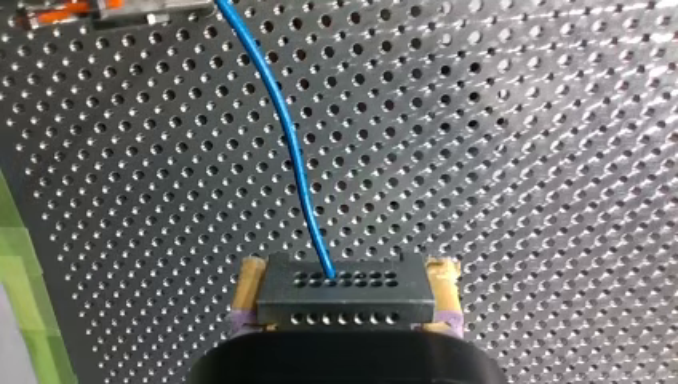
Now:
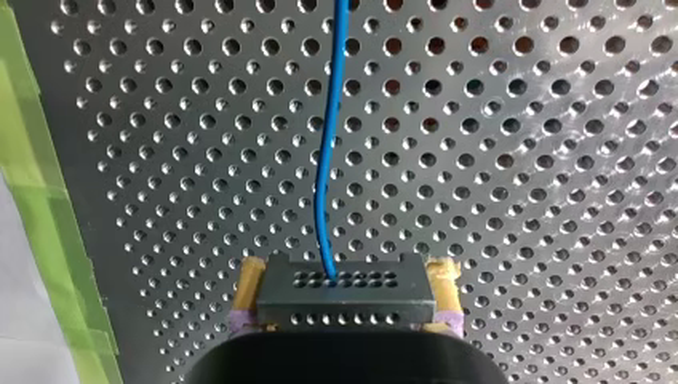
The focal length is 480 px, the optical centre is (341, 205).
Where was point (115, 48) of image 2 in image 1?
[89, 246]
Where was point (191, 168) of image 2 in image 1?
[139, 311]
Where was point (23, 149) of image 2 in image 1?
[31, 306]
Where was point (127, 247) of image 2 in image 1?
[100, 364]
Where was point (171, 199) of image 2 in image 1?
[128, 330]
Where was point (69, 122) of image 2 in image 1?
[61, 289]
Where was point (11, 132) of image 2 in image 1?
[24, 296]
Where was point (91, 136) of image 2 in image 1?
[75, 296]
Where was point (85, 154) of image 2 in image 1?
[71, 307]
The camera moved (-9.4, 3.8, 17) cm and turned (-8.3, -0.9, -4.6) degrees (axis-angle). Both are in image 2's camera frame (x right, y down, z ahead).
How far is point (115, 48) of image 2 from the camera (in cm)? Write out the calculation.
Match in image 1: (89, 246)
Lens distortion: small
Corrected for the turn = (89, 246) rotated by (8.3, 0.9, 4.6) degrees = (99, 156)
Disparity in y = 156 - 48 = 108 px
Pixels from centre = 156 - 205 = -49 px
Depth = (focal length × move down - pixels from centre × move ahead) / disparity = (480 × 3.8 - (-49) × 17) / 108 = (1824 - (-833)) / 108 = 2657 / 108 = 24.6 cm
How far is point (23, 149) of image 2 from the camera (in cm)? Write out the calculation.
Match in image 1: (31, 306)
Lens distortion: small
Corrected for the turn = (31, 306) rotated by (8.3, 0.9, 4.6) degrees = (42, 210)
Disparity in y = 210 - 149 = 61 px
Pixels from centre = 210 - 205 = 5 px
Depth = (focal length × move down - pixels from centre × move ahead) / disparity = (480 × 3.8 - 5 × 17) / 61 = (1824 - 85) / 61 = 1739 / 61 = 28.5 cm
